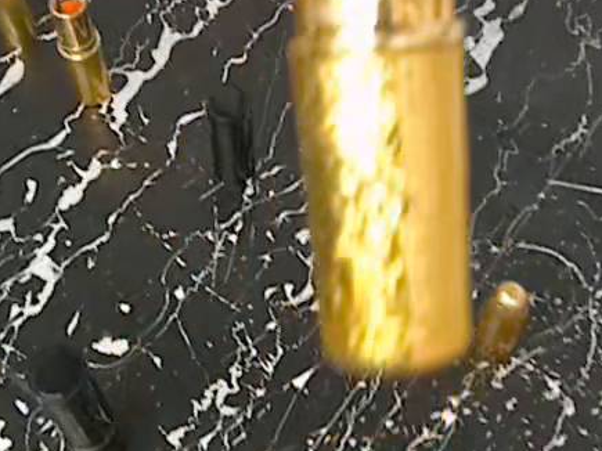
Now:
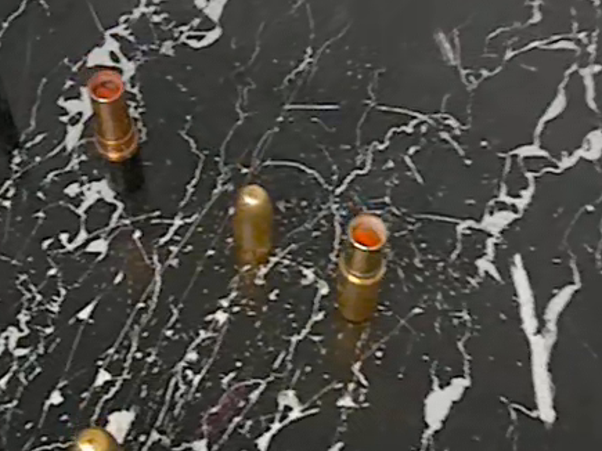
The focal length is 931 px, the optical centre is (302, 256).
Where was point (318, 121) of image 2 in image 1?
[585, 205]
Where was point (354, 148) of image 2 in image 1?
out of view
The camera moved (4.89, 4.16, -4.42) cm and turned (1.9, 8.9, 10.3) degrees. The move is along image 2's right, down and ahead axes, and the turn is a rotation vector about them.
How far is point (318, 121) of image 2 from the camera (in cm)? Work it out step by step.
Same point in image 1: (585, 205)
Lens distortion: small, but non-square pixels can throw off triangulation
Estimated depth ≈ 48.4 cm
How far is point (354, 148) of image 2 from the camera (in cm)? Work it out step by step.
Same point in image 1: out of view, so can't triangulate
Estimated depth ≈ 47.7 cm
